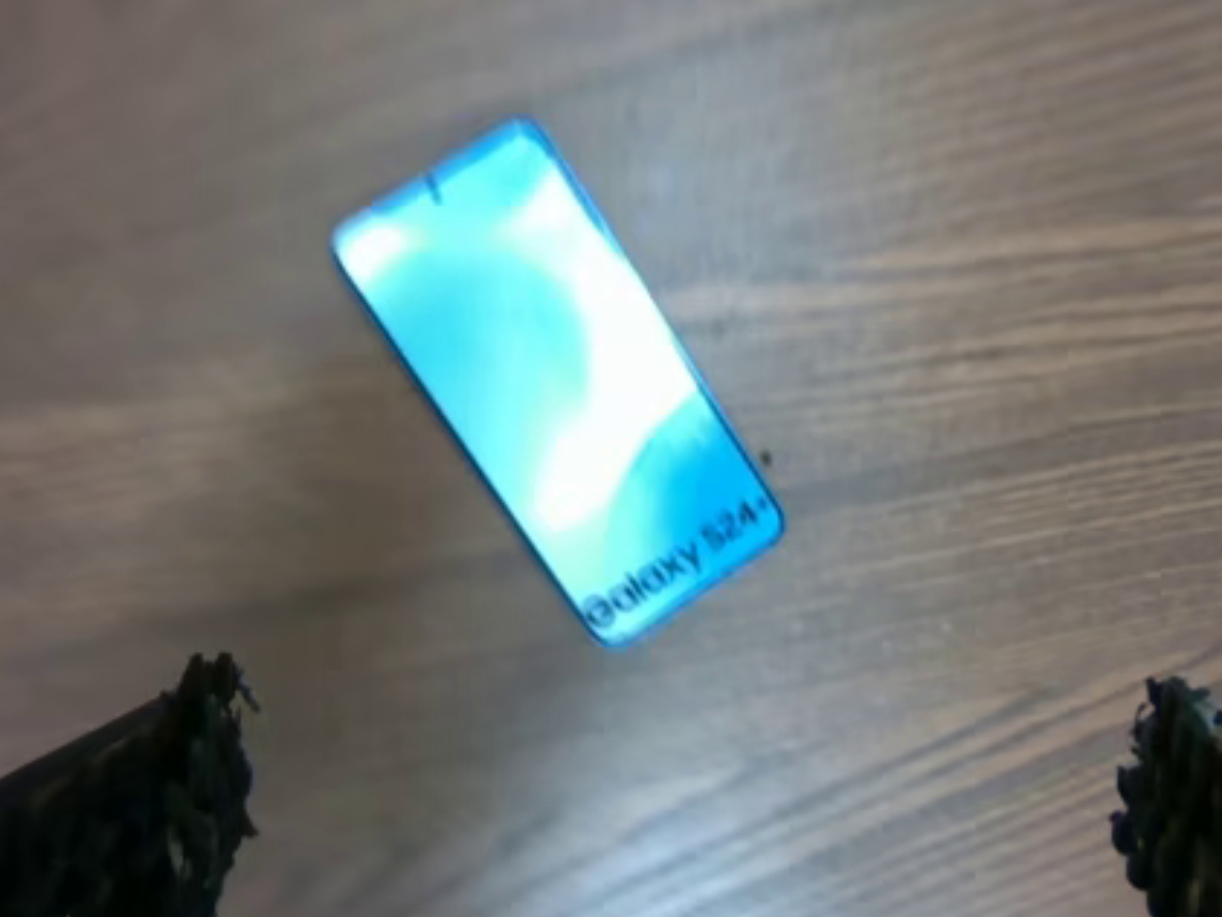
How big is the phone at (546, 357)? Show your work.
True size ~ 15.7 cm
Edges: (427, 176), (700, 591)
Apparent size = sqrt((700 - 427)**2 + (591 - 176)**2) = 497 px
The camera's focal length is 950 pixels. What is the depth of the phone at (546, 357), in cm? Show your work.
Distance = focal length * true size / apparent size = 950 * 15.7 / 497 = 30.0 cm
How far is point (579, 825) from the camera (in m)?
0.319
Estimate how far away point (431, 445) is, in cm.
30.2
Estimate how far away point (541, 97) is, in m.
0.300
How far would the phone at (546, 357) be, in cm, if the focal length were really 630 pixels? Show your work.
Distance = focal length * true size / apparent size = 630 * 15.7 / 497 = 19.9 cm
